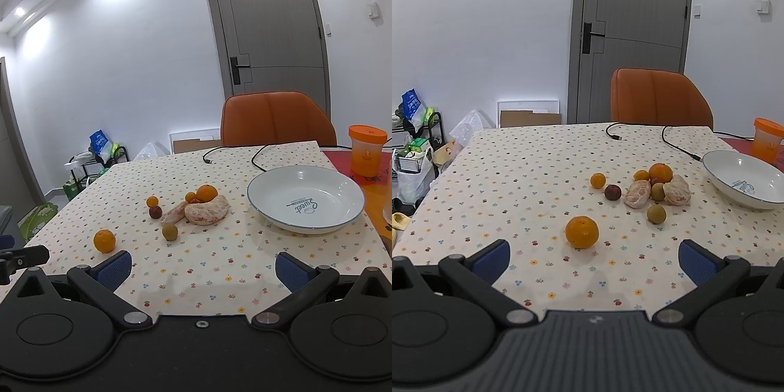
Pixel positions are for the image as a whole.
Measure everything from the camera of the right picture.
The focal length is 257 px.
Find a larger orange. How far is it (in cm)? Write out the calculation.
Position in the image: (660, 172)
Edges: (648, 173), (673, 173)
Apparent span = 673 − 648 = 25 px
Actual span ≈ 4.3 cm
Distance from the camera = focal length × actual span / apparent span = 257 × 4.3 / 25 = 44.2 cm
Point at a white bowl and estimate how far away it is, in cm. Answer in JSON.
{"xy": [771, 192], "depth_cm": 43.3}
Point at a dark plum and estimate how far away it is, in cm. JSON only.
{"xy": [612, 192], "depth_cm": 39.0}
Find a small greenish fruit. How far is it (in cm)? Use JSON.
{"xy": [656, 213], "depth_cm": 34.5}
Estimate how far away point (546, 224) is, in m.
0.336
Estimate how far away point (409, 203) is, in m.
1.455
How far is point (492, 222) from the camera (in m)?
0.326
